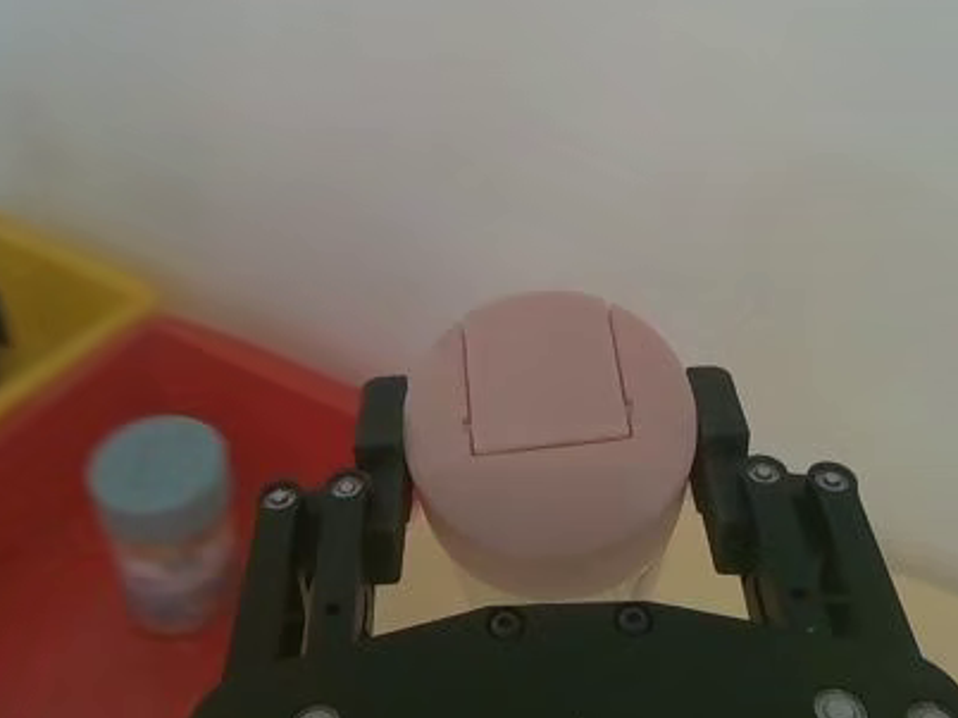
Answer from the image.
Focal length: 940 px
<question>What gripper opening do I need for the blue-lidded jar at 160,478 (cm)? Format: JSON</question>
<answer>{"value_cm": 4.3}</answer>
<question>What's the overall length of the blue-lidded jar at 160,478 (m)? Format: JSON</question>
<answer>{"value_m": 0.088}</answer>
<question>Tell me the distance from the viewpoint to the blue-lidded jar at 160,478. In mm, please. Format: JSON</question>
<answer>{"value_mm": 347}</answer>
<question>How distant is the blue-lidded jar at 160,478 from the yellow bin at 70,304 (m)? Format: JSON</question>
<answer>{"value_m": 0.172}</answer>
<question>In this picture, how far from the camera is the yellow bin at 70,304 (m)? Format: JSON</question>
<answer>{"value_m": 0.479}</answer>
